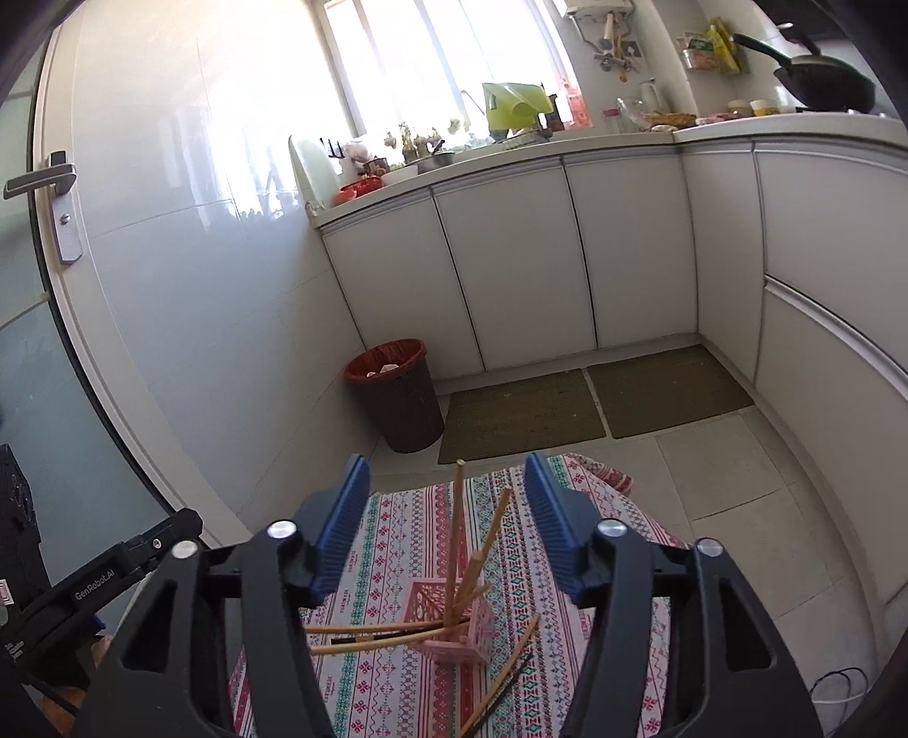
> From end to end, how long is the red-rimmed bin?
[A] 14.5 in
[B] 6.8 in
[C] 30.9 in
[A] 14.5 in
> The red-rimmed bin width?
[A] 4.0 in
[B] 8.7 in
[B] 8.7 in
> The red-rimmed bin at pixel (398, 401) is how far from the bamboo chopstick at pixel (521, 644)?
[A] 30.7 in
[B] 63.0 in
[A] 30.7 in
